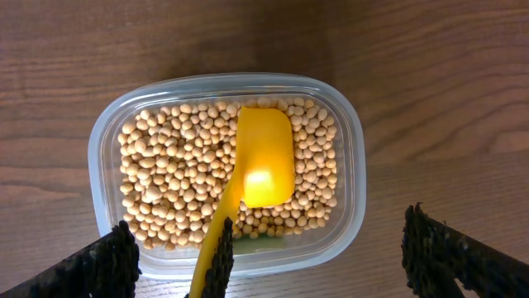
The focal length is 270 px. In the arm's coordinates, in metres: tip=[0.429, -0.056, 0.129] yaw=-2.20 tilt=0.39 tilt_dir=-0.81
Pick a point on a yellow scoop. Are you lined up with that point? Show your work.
Yellow scoop: pixel (261, 181)
Spot straight below the gripper: (254, 202)
Error right in the image: about 0.004 m
Error up in the image: about 0.013 m
Image right, in the arm's axes = (cos(yaw), sin(yaw)) = (cos(-2.20), sin(-2.20)) = (-0.589, -0.808)
Image up, in the arm's axes = (-sin(yaw), cos(yaw)) = (0.808, -0.589)
Move = error right * image right + error up * image up = 0.004 * (-0.589, -0.808) + 0.013 * (0.808, -0.589) = (0.008, -0.011) m
New position = tip + move = (0.429, -0.056) + (0.008, -0.011) = (0.437, -0.067) m
Distance to move = sqrt(0.008^2 + (-0.011)^2) = 0.014 m
Lined up (within 0.02 m)? 0.014 < 0.02, so yes
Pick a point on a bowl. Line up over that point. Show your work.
Bowl: pixel (267, 256)
Spot straight below the gripper: (254, 202)
Error right in the image: about 0.009 m
Error up in the image: about -0.036 m
Image right, in the arm's axes = (cos(yaw), sin(yaw)) = (cos(-2.20), sin(-2.20)) = (-0.589, -0.808)
Image up, in the arm's axes = (-sin(yaw), cos(yaw)) = (0.808, -0.589)
Move = error right * image right + error up * image up = 0.009 * (-0.589, -0.808) + (-0.036) * (0.808, -0.589) = (-0.034, 0.014) m
New position = tip + move = (0.429, -0.056) + (-0.034, 0.014) = (0.395, -0.042) m
Distance to move = sqrt((-0.034)^2 + 0.014^2) = 0.037 m
Already lined up (within 0.02 m)? 0.037 >= 0.02, so no
